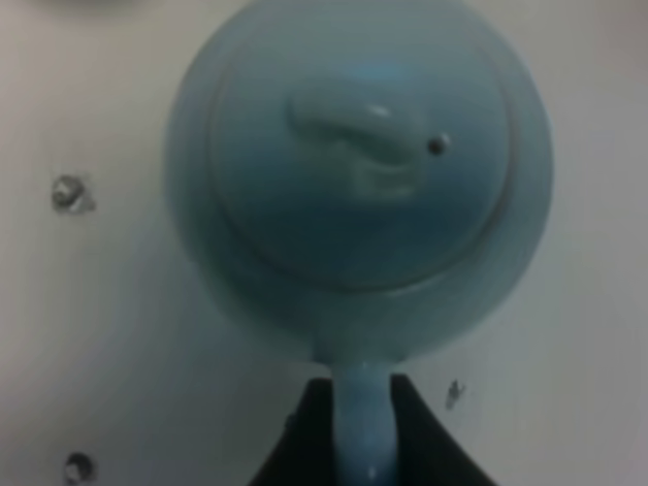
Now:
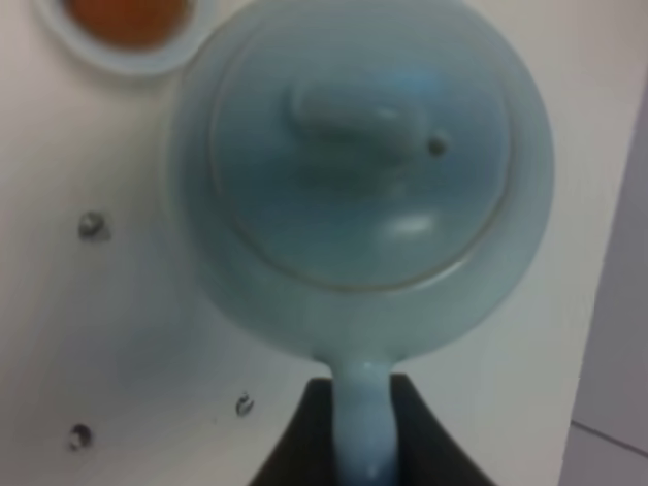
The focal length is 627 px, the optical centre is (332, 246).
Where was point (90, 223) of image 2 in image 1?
[66, 191]
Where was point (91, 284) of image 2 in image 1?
[75, 270]
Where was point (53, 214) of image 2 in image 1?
[15, 177]
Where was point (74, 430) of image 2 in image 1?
[71, 461]
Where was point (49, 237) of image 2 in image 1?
[13, 209]
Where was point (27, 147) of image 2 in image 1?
out of view
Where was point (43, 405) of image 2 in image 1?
[27, 427]
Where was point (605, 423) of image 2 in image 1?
out of view
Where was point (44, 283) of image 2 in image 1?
[13, 270]
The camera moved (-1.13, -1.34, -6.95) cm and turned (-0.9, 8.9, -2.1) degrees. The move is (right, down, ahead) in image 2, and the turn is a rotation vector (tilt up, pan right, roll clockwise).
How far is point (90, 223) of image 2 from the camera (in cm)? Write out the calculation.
Same point in image 1: (66, 191)
Lens distortion: small
Corrected for the turn = (66, 191) rotated by (0.9, -8.9, 2.1) degrees = (-56, 164)
Parallax in x = -56 - 90 = -146 px
Pixels from centre = -56 - 332 = -388 px
Depth = (focal length * move right - pixels from centre * move ahead) / parallax = (627 * (-1.13) - (-388) * (-6.95)) / (-146) = (-708.51 - 2696.6) / (-146) = -3405.11 / (-146) = 23.3 cm
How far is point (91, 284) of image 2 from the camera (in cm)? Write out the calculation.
Same point in image 1: (75, 270)
Lens distortion: small
Corrected for the turn = (75, 270) rotated by (0.9, -8.9, 2.1) degrees = (-48, 250)
Parallax in x = -48 - 91 = -139 px
Pixels from centre = -48 - 332 = -380 px
Depth = (focal length * move right - pixels from centre * move ahead) / parallax = (627 * (-1.13) - (-380) * (-6.95)) / (-139) = (-708.51 - 2641) / (-139) = -3349.51 / (-139) = 24.1 cm
